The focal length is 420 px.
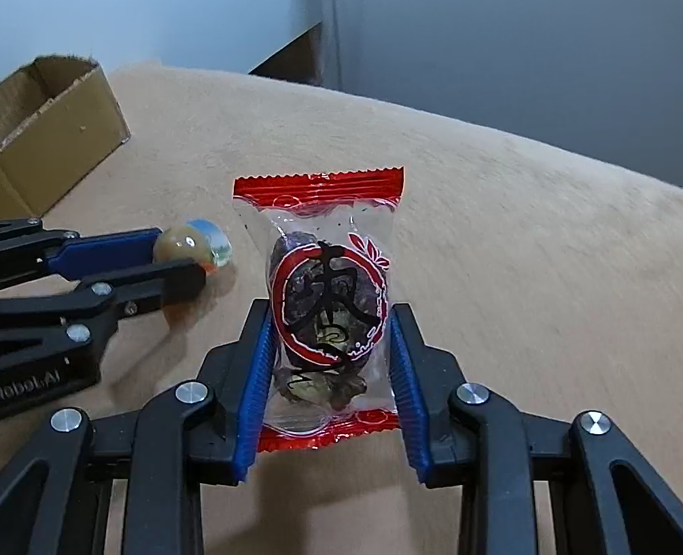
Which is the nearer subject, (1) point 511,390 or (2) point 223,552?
(2) point 223,552

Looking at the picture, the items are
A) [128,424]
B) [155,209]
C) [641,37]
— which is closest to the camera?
[128,424]

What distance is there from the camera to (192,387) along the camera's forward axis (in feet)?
0.252

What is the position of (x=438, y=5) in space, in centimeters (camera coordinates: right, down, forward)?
(15.4, -40.7, 53.0)

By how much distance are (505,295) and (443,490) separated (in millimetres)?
81

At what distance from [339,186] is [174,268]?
7.9 centimetres

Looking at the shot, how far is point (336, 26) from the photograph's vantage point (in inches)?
25.75

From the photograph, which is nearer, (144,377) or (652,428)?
(652,428)

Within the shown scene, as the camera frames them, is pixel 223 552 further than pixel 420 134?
No

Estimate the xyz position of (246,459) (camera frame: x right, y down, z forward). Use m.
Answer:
(-0.017, 0.034, 0.071)

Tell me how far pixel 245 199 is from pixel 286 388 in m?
0.052

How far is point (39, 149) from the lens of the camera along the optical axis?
20.8cm

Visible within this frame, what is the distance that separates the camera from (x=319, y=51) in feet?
2.333

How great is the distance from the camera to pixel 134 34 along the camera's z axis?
0.384 m

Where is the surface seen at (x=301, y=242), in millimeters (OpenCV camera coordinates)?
(-10, -9, 104)

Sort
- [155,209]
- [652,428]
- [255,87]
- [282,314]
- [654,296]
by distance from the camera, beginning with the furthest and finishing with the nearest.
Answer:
[255,87] > [155,209] > [654,296] > [652,428] > [282,314]

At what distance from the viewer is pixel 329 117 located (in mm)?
248

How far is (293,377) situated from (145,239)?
114mm

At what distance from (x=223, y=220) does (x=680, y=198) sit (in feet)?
0.826

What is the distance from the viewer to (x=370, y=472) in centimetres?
13.2

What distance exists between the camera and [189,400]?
7.3cm

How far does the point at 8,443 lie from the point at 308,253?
17.3 cm

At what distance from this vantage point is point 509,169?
0.667ft
